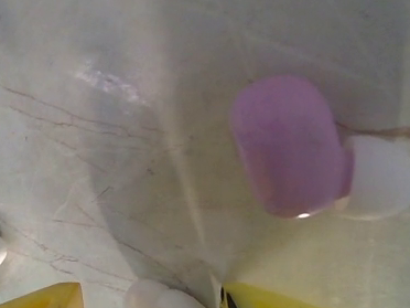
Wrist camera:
the pink earbud at x=289, y=144 further than 0.03 metres from cam
yes
Tell me how far into the scene point x=388, y=287 sits, measured from the camera. Tell me briefly.
The depth of point x=388, y=287 is 0.082 metres.
Estimate the distance from the camera to point x=232, y=183. Use a full sentence.
In this image, the depth of point x=232, y=183 is roughly 0.082 metres.
For this image, determine the depth of point x=24, y=113. Use a full sentence.
Relative to the camera, point x=24, y=113 sits at a depth of 0.090 metres.
distance from camera to point x=7, y=167? Use a full sentence.
From the viewpoint of this photo, point x=7, y=167 is 0.101 metres away.
